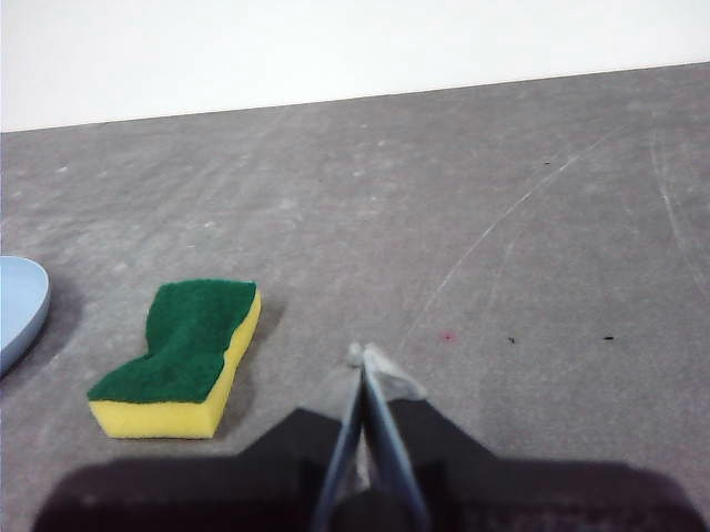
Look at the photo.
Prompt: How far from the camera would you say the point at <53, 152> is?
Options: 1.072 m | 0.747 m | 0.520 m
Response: 0.747 m

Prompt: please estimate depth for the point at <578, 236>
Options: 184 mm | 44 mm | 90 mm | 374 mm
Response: 374 mm

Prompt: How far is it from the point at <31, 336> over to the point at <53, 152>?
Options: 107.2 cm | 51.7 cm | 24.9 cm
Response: 51.7 cm

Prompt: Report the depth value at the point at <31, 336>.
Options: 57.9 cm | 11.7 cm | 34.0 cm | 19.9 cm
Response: 34.0 cm

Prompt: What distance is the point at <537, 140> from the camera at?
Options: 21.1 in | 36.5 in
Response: 21.1 in

